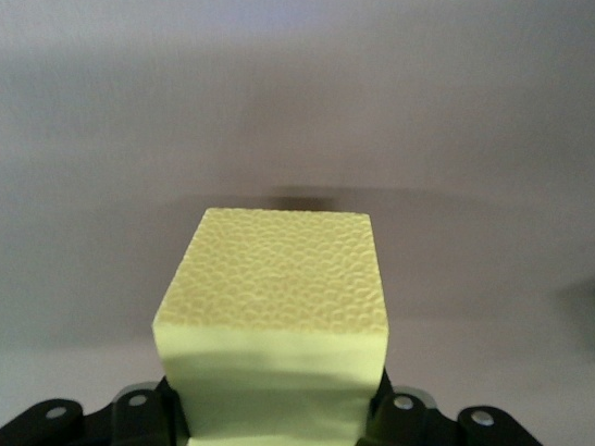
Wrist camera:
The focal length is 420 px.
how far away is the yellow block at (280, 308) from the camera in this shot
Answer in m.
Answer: 0.112 m
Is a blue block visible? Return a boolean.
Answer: false
